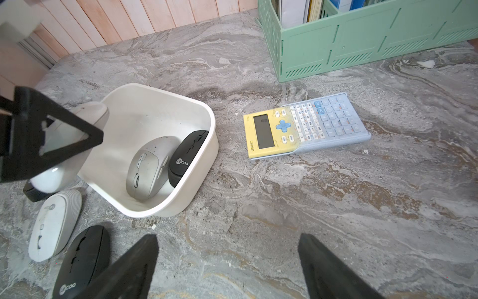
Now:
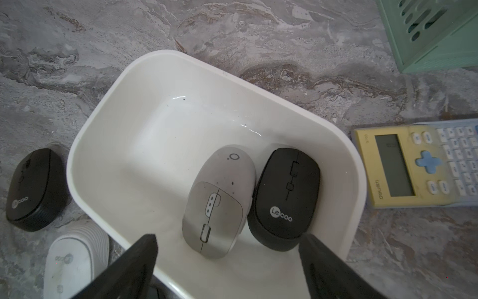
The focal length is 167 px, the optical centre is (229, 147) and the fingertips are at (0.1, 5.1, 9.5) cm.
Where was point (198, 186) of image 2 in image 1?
[137, 153]
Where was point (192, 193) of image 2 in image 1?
[133, 158]
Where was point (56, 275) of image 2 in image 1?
[42, 218]
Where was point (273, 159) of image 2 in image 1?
[188, 136]
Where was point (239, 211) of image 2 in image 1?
[156, 161]
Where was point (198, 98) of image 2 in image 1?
[153, 112]
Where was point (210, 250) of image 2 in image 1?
[139, 193]
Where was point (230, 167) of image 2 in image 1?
[158, 140]
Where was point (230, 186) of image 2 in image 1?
[153, 148]
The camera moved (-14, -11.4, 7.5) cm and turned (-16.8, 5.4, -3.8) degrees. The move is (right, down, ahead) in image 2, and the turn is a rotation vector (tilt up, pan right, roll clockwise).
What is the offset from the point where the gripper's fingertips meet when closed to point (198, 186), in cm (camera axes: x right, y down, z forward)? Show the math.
In image 1: (137, 153)
Lens distortion: small
Corrected for the turn = (137, 153) rotated by (16.8, -5.4, 3.8) degrees = (112, 94)
Parallax in y = 94 - 186 = -92 px
Pixels from centre = 94 - 147 = -53 px
Depth = (focal length * move down - pixels from centre * move ahead) / parallax = (167 * (-11.4) - (-53) * 7.5) / (-92) = (-1903.8 - (-397.5)) / (-92) = -1506.3 / (-92) = 16.4 cm
Right of the camera ~ -3.0 cm
Down from the camera ~ 3.5 cm
From the fingertips = (right, down, depth) - fingertips = (-3.0, 3.5, 16.4) - (0.1, 5.1, 9.5) = (-3.1, -1.6, 6.9) cm
Would the fingertips close on that exact spot? no
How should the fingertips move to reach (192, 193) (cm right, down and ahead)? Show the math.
In image 1: (133, 158)
Lens distortion: small
Corrected for the turn = (133, 158) rotated by (16.8, -5.4, 3.8) degrees = (108, 100)
Parallax in y = 100 - 193 = -93 px
Pixels from centre = 100 - 147 = -47 px
Depth = (focal length * move down - pixels from centre * move ahead) / parallax = (167 * (-11.4) - (-47) * 7.5) / (-93) = (-1903.8 - (-352.5)) / (-93) = -1551.3 / (-93) = 16.7 cm
Right of the camera ~ -3.7 cm
Down from the camera ~ 4.3 cm
From the fingertips = (right, down, depth) - fingertips = (-3.7, 4.3, 16.7) - (0.1, 5.1, 9.5) = (-3.8, -0.8, 7.2) cm
Would the fingertips close on that exact spot? no
